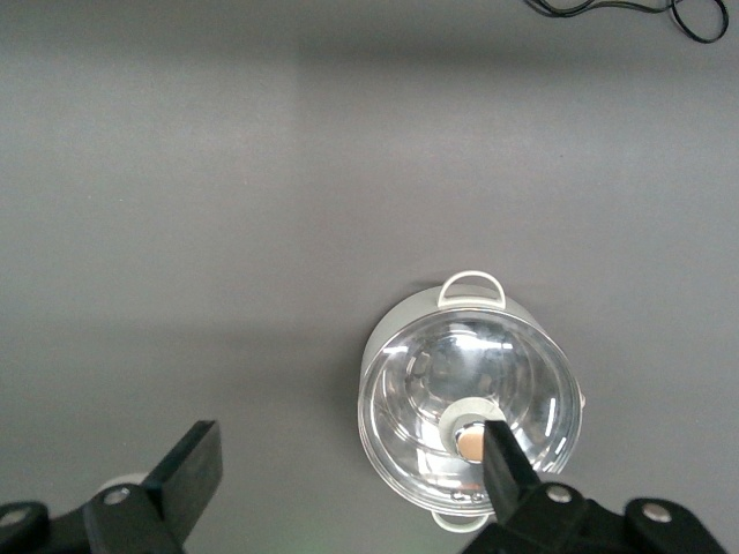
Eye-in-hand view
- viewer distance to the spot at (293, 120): 57 cm
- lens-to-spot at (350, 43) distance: 55 cm
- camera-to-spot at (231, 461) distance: 65 cm
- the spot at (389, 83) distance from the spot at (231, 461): 57 cm
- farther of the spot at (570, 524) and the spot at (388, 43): The spot at (388, 43)
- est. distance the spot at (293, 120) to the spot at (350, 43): 12 cm
